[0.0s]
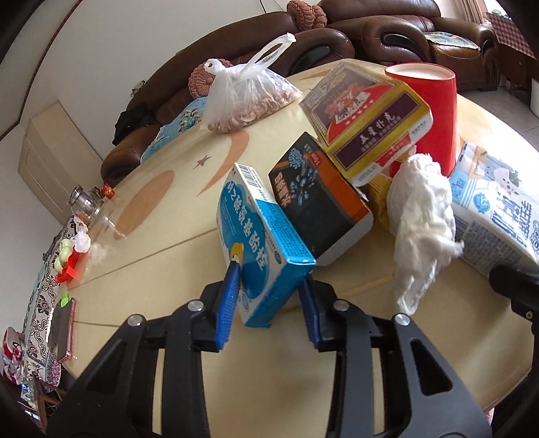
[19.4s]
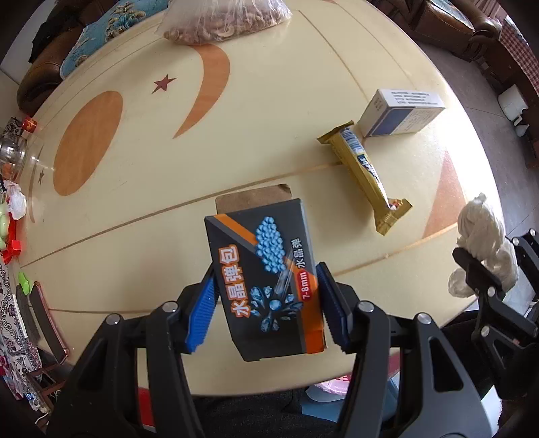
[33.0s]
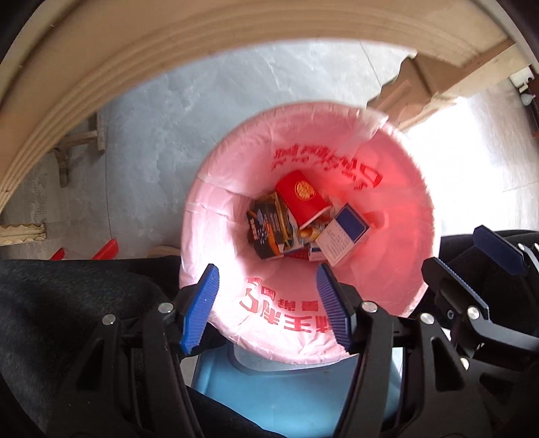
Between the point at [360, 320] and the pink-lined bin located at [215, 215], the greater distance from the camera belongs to the pink-lined bin located at [215, 215].
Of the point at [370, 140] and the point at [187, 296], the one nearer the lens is the point at [187, 296].
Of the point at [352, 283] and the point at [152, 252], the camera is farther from the point at [152, 252].
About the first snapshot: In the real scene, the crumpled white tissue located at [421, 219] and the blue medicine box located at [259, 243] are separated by 8 centimeters, point to point.
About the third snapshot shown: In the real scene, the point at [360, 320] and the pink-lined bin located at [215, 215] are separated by 17 centimeters, point to point.
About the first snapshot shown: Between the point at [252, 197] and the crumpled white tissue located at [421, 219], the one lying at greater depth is the point at [252, 197].
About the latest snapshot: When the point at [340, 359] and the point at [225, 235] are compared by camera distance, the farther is the point at [225, 235].
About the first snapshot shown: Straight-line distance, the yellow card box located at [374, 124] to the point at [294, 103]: 32 centimeters.
